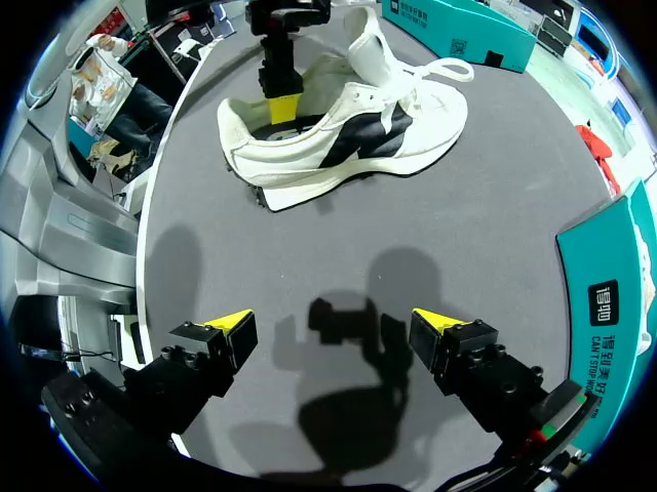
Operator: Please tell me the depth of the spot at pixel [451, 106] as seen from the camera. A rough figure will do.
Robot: ~19 cm
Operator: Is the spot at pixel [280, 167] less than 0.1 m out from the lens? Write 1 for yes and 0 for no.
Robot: 0
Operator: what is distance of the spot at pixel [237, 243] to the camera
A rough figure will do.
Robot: ~24 cm
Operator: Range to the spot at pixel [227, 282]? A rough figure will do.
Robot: ~23 cm
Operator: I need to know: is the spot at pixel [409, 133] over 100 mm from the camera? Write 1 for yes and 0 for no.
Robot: 1
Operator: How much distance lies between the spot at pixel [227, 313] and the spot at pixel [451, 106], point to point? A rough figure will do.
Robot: ~35 cm
